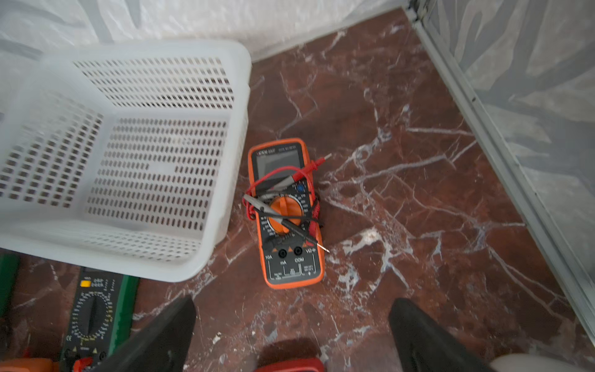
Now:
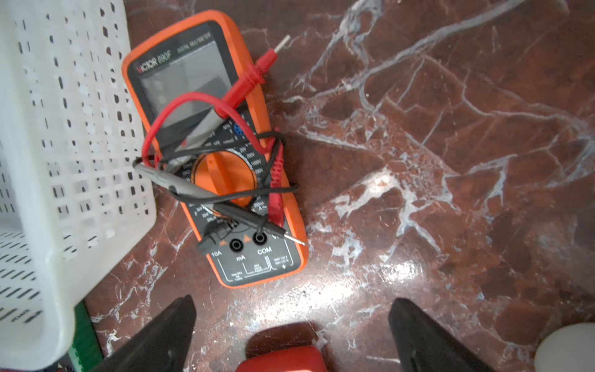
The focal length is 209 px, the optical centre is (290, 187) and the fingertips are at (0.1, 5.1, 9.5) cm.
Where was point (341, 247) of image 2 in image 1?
[345, 276]
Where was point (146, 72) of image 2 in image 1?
[261, 155]
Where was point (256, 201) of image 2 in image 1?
[302, 225]
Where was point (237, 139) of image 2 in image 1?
[298, 192]
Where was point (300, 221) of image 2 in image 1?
[322, 248]
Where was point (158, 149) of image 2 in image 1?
[254, 191]
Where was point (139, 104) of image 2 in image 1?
[252, 169]
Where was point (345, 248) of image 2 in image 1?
[347, 277]
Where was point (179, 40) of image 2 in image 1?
[280, 146]
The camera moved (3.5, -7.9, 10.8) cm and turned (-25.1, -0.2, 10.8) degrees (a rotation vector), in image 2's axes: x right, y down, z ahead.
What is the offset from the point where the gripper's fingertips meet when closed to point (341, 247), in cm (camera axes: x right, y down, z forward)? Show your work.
In image 1: (345, 276)
Lens distortion: small
Corrected for the turn = (345, 276) rotated by (25.1, 0.2, -10.8) degrees = (348, 169)
Shift in y = 169 − 247 = -78 px
Pixels from centre = 169 − 187 = -18 px
Depth = (focal length × move down − pixels from centre × move ahead) / shift = (209 × (-7.9) − (-18) × 10.8) / (-78) = (-1651.1 − (-194.4)) / (-78) = -1456.7 / (-78) = 18.7 cm
Right of the camera ≈ 4.6 cm
Down from the camera ≈ 5.1 cm
From the fingertips = (right, down, depth) − fingertips = (4.6, 5.1, 18.7) − (0.1, 5.1, 9.5) = (4.5, 0.0, 9.2) cm
If I closed now, would that point be between the fingertips? no
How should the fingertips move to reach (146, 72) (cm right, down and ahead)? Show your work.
In image 1: (261, 155)
Lens distortion: small
Corrected for the turn = (261, 155) rotated by (25.1, 0.2, -10.8) degrees = (240, 56)
Shift in x = 240 − 146 = 94 px
Pixels from centre = 240 − 290 = -50 px
Depth = (focal length × move right − pixels from centre × move ahead) / shift = (209 × 3.5 − (-50) × 10.8) / 94 = (731.5 − (-540)) / 94 = 1271.5 / 94 = 13.5 cm
Right of the camera ≈ -9.3 cm
Down from the camera ≈ -6.9 cm
From the fingertips = (right, down, depth) − fingertips = (-9.3, -6.9, 13.5) − (0.1, 5.1, 9.5) = (-9.4, -12.0, 4.0) cm
If I closed now, would that point be between the fingertips? no
